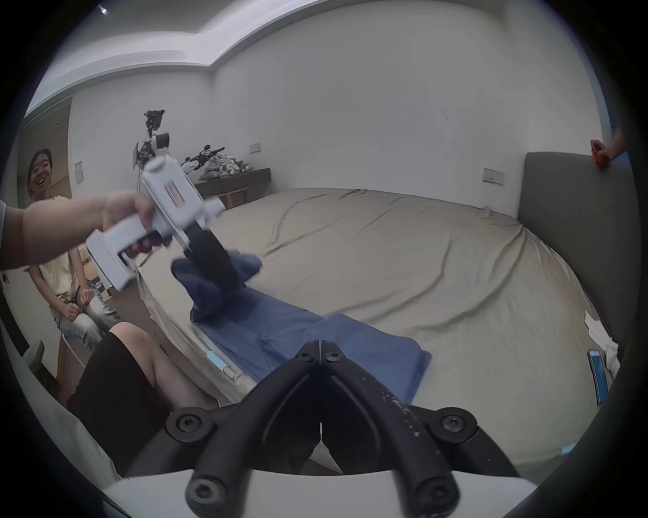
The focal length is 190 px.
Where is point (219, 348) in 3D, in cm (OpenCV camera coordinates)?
(-17.9, 15.3, 27.5)

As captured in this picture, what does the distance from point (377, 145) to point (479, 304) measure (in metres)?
1.33

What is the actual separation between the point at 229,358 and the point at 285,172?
1811 mm

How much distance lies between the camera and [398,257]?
531 millimetres

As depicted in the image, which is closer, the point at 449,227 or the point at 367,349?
the point at 367,349

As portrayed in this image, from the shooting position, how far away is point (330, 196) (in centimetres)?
130.9

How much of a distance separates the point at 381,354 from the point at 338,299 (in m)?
0.18

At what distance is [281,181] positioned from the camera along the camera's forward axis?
1.81 m

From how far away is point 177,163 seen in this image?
8.07 inches

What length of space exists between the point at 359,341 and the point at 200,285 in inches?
10.56

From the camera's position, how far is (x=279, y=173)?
5.840ft

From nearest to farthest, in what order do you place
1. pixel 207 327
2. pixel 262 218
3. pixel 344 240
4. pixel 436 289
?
pixel 207 327
pixel 436 289
pixel 344 240
pixel 262 218

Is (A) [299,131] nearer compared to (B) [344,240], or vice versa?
(B) [344,240]

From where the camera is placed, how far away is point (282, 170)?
1.74m

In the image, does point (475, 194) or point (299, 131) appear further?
point (299, 131)

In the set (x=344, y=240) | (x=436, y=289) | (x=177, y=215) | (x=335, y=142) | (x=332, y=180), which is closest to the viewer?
(x=177, y=215)

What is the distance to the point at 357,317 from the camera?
34.8 centimetres

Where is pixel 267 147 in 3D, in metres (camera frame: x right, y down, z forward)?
(-0.573, -1.141, 1.686)

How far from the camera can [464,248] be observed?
1.811 feet

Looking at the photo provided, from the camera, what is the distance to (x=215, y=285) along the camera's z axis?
28.2 centimetres

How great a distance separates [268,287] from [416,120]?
143.0 centimetres

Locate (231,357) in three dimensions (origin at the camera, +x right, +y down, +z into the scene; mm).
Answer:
(-150, 157, 260)

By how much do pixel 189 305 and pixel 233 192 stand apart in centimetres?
138.3
